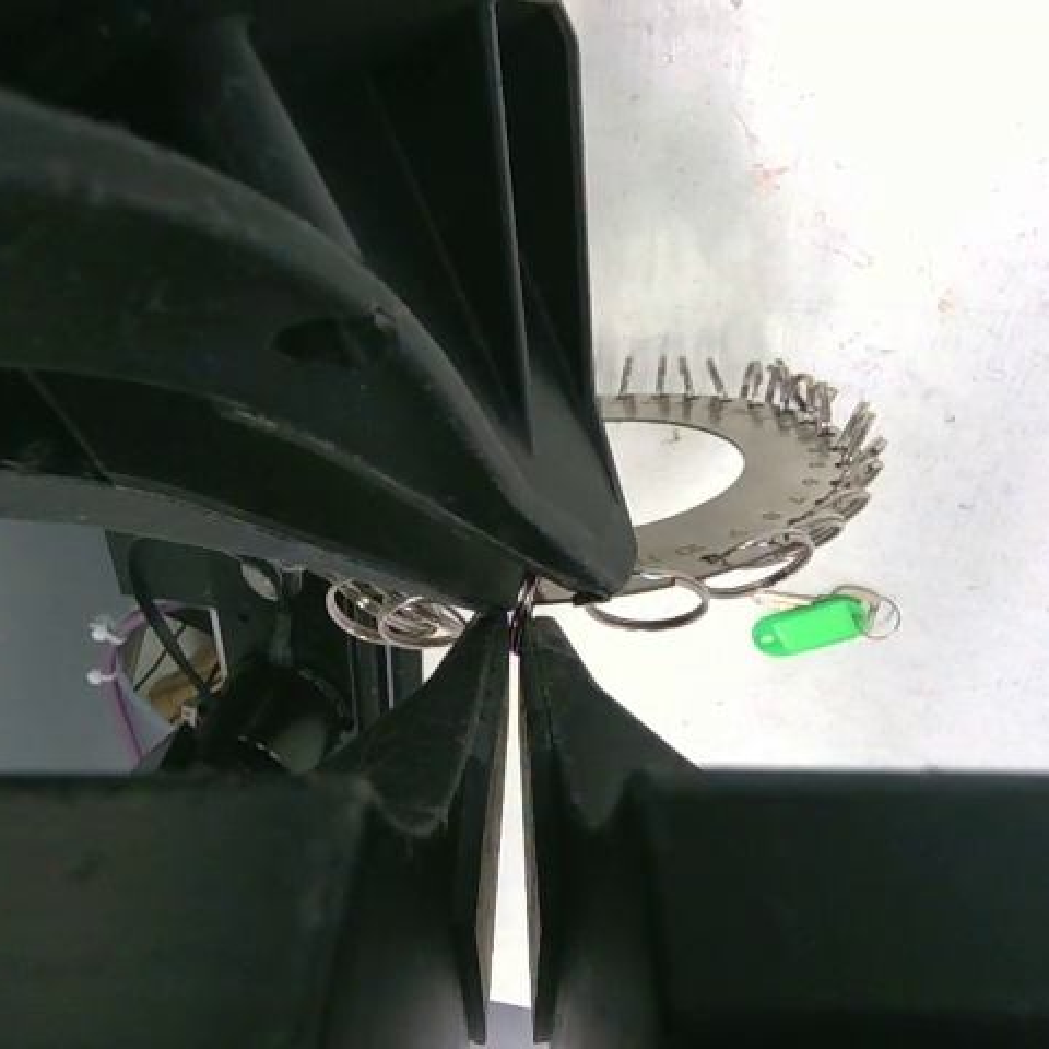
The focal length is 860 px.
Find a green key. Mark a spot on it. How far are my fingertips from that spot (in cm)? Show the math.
Where the fingertips would meet: pixel (513, 630), depth ≈ 14.9 cm
Green key: pixel (833, 621), depth ≈ 36.5 cm
Forward = object depth − fingertip depth = 36.5 − 14.9 = 21.6 cm
Right of the fingertips ≈ 13.2 cm
Down from the fingertips ≈ 2.4 cm
Straight-line distance = √(forward² + right² + down²) = √(21.6² + 13.2² + 2.4²) = 25.4 cm
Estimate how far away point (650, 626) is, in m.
0.381
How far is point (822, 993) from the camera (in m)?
0.029
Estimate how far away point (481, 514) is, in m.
0.102
